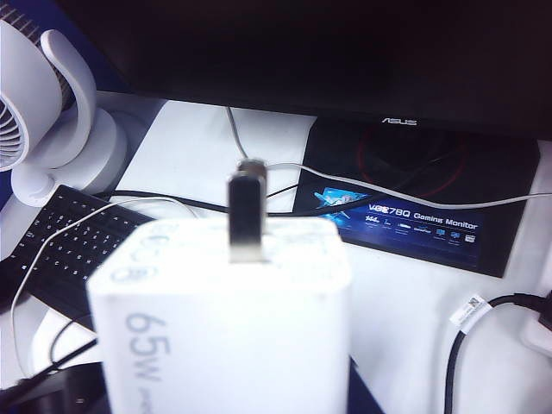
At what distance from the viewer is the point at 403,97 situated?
324 millimetres

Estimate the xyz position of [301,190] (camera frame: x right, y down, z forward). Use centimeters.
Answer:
(2.6, -2.0, 50.6)

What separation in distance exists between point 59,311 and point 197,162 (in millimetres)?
266

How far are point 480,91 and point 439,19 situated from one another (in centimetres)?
7.2

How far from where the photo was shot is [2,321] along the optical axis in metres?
0.54

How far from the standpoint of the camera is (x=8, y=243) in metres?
0.62

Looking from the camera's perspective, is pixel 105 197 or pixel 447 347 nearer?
pixel 447 347

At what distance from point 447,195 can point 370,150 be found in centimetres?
10.7

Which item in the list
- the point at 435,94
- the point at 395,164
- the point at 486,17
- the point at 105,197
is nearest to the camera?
the point at 486,17

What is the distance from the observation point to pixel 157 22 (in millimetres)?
338

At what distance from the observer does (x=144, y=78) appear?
1.412 feet

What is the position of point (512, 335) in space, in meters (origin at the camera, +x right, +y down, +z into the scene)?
(0.222, 0.124, 0.377)

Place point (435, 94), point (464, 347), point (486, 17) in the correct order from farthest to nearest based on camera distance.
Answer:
point (464, 347) → point (435, 94) → point (486, 17)

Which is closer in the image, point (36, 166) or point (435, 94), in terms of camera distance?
point (435, 94)

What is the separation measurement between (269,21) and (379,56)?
8.6 cm

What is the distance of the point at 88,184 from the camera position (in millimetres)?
614

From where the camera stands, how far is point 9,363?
1.649ft

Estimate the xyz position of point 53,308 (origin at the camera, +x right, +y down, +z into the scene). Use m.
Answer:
(-0.293, 0.132, 0.507)

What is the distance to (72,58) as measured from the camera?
0.56 m

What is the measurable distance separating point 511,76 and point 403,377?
283 millimetres

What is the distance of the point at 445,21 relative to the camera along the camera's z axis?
247 mm

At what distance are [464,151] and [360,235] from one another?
0.16 metres
